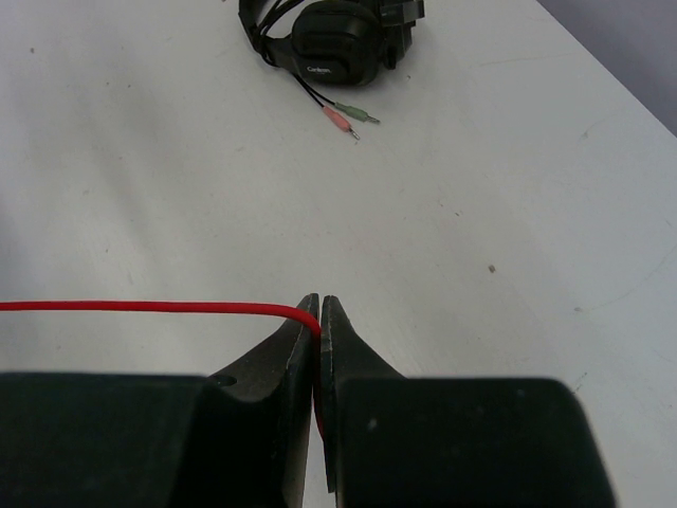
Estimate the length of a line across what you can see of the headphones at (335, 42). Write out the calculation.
True size ≈ 15.2 cm
Opposite edges: (252, 42), (410, 42)
Apparent size = 410 − 252 = 158 px
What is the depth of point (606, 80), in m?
0.398
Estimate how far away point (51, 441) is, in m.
0.031
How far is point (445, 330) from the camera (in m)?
0.333
